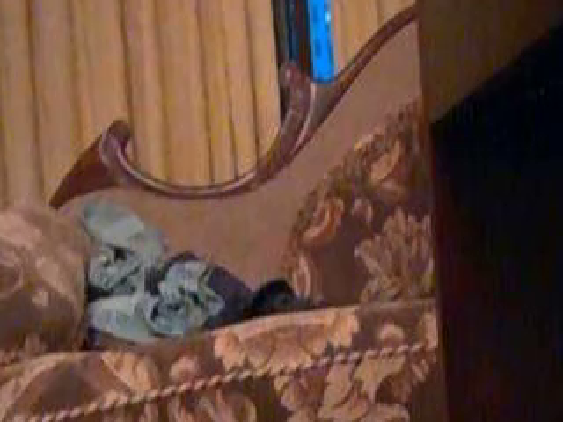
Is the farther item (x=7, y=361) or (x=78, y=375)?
(x=7, y=361)

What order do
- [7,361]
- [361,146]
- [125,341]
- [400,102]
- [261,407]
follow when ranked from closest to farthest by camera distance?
[261,407]
[7,361]
[125,341]
[361,146]
[400,102]

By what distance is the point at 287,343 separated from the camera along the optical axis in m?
0.898

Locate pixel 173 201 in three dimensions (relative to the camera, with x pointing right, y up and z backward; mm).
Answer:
(-335, 19, -1810)

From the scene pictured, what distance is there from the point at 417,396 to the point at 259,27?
1706 mm

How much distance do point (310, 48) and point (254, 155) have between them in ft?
1.443

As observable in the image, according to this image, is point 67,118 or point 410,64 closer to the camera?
point 410,64

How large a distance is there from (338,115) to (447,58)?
1330 mm

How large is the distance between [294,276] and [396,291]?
10.34 inches

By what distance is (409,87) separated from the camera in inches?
70.54

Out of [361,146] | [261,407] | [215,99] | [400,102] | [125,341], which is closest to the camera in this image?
[261,407]

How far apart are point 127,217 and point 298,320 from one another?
0.910m

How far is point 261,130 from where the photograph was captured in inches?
92.15

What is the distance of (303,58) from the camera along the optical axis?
2.472m

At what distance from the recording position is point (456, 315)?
55.4 cm

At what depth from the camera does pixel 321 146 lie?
180.8 cm

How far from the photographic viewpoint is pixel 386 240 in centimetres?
144.8

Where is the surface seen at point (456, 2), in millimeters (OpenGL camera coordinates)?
(145, 128, -479)

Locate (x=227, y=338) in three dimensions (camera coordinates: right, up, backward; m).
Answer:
(-0.086, -0.158, -0.931)

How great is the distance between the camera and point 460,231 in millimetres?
548

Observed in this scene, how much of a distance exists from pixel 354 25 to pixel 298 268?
1.155 metres

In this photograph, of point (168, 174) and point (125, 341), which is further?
point (168, 174)

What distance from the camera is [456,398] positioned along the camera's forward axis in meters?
0.556
